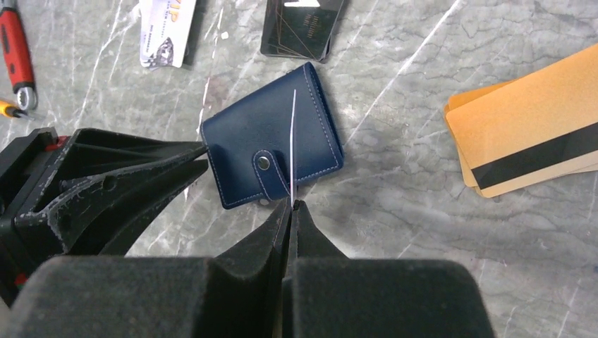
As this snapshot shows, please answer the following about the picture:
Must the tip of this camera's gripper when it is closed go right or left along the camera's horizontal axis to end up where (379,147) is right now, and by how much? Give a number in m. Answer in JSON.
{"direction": "right", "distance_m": 0.055}

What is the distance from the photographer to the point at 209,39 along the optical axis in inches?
10.33

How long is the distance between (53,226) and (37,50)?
1.312ft

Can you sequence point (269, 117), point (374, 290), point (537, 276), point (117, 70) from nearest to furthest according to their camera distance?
1. point (374, 290)
2. point (537, 276)
3. point (269, 117)
4. point (117, 70)

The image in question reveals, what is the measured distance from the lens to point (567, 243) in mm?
161

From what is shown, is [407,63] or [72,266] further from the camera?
[407,63]

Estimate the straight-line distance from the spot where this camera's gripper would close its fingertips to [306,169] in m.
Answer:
0.07

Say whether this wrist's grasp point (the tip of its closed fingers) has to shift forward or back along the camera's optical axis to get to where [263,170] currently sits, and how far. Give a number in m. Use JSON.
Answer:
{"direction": "forward", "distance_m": 0.072}

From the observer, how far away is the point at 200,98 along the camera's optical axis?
0.27 meters

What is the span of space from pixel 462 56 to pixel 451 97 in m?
0.03

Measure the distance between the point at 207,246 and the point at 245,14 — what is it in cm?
20.3

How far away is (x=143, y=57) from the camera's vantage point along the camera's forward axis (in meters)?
0.29

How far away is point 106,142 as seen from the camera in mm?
203

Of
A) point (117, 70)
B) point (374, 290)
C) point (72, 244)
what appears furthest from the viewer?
point (117, 70)

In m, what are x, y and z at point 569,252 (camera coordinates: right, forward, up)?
(0.141, 0.161, -0.045)

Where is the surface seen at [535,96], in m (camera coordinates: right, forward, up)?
(0.121, 0.159, 0.038)

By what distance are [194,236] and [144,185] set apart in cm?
10.7

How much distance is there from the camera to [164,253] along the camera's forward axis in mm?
308

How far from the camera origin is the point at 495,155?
0.552 feet

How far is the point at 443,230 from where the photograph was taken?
188 millimetres

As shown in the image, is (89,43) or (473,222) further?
(89,43)

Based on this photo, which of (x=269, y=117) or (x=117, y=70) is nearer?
(x=269, y=117)

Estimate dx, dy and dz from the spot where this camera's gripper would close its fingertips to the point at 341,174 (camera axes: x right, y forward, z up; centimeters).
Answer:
(3.2, 6.7, 1.4)

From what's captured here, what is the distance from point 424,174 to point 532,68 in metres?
0.08

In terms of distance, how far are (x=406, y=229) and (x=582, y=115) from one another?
10.9cm

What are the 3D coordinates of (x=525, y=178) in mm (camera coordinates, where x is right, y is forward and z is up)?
(119, 163, -6)

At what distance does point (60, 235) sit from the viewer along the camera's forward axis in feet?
0.43
